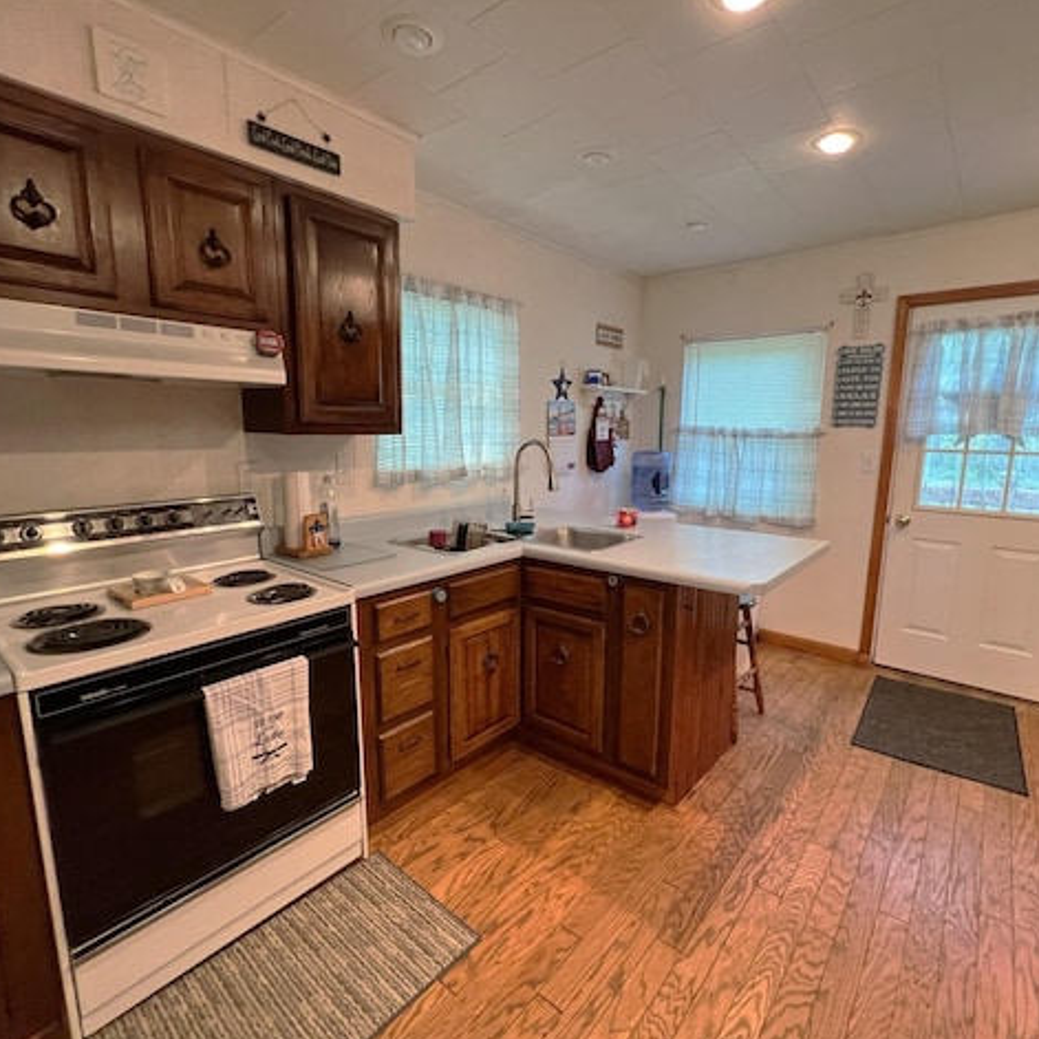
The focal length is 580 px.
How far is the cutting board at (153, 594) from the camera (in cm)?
165.9
